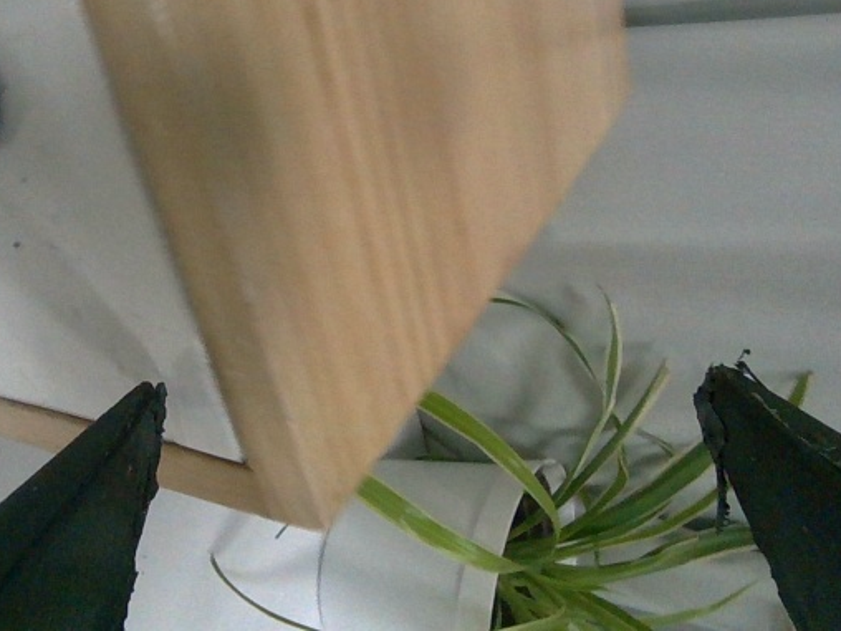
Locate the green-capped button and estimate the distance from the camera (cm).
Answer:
I don't see a green-capped button.
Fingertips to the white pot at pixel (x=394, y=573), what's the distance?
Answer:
about 34.8 centimeters
